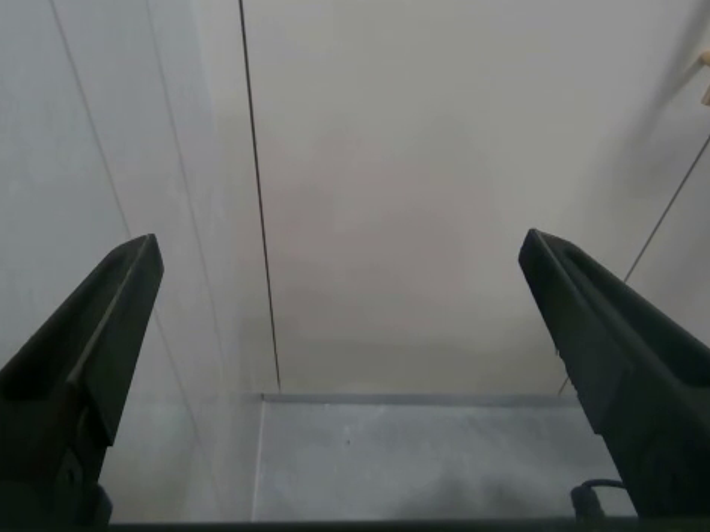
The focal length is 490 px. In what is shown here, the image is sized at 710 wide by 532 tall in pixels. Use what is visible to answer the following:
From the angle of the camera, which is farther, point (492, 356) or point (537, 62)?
point (492, 356)

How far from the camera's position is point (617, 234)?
58.0cm

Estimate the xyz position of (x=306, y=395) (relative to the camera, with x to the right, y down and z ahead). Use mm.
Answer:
(-79, 211, 791)

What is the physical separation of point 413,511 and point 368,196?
0.47 metres

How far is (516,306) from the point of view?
0.66 meters

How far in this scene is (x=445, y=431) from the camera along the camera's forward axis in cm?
79.2

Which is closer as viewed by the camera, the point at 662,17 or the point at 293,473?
the point at 662,17

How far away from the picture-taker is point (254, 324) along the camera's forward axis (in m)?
0.65

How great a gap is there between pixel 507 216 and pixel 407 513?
1.465 ft

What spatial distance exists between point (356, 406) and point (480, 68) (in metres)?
0.56

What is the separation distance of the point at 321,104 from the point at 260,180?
103mm

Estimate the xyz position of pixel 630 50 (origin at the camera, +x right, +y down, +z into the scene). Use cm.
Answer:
(22.9, -18.0, 43.0)

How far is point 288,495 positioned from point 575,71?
637mm

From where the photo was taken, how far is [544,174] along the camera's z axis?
0.52m

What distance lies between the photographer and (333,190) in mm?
512

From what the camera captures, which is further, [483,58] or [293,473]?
[293,473]

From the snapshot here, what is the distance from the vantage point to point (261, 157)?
478 mm

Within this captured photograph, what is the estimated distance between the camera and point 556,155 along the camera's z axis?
0.50 metres

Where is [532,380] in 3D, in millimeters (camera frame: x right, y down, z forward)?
(274, 178, 786)

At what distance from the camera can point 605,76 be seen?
0.45m

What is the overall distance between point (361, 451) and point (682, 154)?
56.2 cm
